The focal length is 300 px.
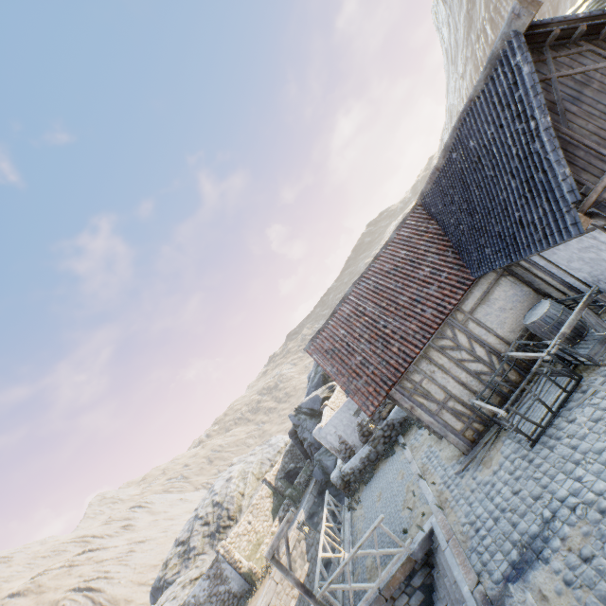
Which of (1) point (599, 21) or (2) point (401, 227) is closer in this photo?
(1) point (599, 21)

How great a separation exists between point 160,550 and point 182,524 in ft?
35.7

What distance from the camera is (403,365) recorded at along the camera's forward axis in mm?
9336

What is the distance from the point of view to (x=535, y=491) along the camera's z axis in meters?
6.28

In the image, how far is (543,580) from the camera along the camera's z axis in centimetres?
505

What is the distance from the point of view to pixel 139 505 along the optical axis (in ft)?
258

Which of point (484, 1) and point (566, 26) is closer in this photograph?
point (566, 26)

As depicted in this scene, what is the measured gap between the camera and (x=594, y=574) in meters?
4.51

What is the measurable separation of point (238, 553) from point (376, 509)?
1370cm

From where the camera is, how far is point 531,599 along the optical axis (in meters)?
4.98

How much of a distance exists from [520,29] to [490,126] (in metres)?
1.71

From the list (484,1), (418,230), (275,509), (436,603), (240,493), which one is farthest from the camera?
(484,1)

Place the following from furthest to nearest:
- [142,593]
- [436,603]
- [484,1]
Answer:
[484,1] → [142,593] → [436,603]

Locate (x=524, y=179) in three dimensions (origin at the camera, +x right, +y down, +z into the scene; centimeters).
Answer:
(444, -248, 608)

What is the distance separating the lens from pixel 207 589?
19188 millimetres

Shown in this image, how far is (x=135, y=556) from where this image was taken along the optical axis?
50062 millimetres

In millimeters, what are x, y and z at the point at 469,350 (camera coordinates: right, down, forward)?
(5043, 1451, 9195)

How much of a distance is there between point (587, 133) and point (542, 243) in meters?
2.03

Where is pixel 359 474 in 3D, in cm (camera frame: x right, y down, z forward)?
(284, 868, 1530)

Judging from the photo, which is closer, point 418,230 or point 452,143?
point 452,143

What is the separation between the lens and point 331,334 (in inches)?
481

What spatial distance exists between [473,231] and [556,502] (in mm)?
6494

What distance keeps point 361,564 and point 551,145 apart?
41.8ft
